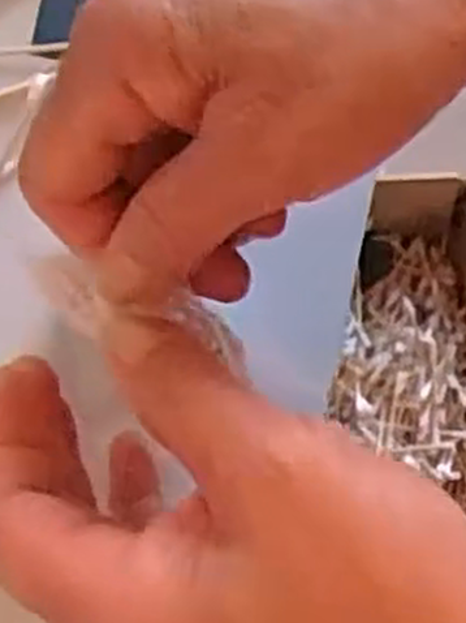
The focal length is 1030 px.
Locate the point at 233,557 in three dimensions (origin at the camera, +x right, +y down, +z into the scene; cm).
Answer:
(0.0, 4.7, 21.0)

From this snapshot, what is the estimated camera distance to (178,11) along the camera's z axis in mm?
206

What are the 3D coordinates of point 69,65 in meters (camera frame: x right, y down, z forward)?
(-0.035, -0.053, 0.217)

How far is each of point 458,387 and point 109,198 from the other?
539 millimetres

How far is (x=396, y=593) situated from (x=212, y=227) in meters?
0.08

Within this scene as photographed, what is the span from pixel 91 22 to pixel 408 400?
56.2 centimetres

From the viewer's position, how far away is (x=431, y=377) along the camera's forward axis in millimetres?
740

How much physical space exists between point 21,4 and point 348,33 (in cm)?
17.3

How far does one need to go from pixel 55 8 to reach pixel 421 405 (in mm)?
471

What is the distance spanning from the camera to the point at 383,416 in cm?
74.0

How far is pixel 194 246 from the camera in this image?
0.23 metres

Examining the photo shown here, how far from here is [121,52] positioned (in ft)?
0.68

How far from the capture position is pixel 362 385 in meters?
0.74

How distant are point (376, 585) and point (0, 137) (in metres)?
0.20

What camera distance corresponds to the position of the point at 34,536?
0.23 meters

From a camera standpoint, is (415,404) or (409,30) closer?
(409,30)

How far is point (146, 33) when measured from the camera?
20.7 centimetres

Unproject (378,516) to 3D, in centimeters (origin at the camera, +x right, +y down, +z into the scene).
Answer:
(2.8, 3.9, 20.8)

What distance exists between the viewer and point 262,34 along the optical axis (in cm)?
20.2
